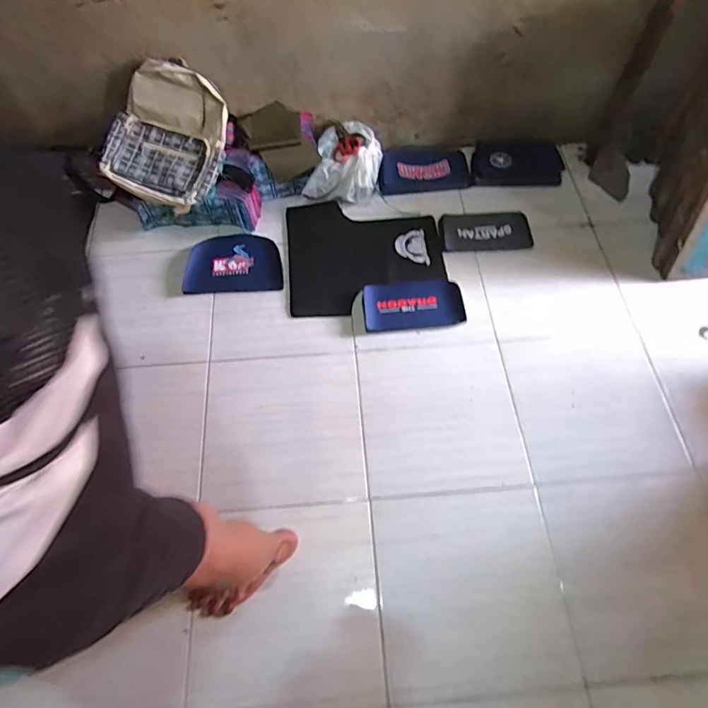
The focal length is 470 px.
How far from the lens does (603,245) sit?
1464mm

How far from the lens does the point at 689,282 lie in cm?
143.9

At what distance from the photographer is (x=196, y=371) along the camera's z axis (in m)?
1.294

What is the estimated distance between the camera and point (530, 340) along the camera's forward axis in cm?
131.6

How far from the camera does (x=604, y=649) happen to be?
0.965 meters

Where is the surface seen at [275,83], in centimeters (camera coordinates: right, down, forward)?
(-23.8, -82.3, 144.3)

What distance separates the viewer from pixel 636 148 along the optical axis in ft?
5.310

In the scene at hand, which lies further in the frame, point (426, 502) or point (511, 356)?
point (511, 356)

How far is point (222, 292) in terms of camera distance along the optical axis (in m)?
1.402

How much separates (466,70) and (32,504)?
1.589m

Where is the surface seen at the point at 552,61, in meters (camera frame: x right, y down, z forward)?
(0.591, -0.872, 1.414)

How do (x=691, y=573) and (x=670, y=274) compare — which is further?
(x=670, y=274)

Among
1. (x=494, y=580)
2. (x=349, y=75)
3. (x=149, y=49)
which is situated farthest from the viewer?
(x=349, y=75)

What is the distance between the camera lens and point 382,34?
1.337 m

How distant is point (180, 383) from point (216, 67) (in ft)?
3.005

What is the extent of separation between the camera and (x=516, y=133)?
62.95 inches

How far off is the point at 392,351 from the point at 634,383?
2.021 feet

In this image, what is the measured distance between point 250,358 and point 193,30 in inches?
35.34

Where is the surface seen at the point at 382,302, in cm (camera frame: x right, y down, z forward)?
(8.2, -14.9, 135.8)

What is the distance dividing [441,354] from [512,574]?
56.4cm

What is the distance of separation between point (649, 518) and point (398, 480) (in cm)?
56.1

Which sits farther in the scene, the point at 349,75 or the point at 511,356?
the point at 349,75

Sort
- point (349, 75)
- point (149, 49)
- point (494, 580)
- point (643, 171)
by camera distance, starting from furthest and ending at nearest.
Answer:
point (643, 171) → point (349, 75) → point (149, 49) → point (494, 580)
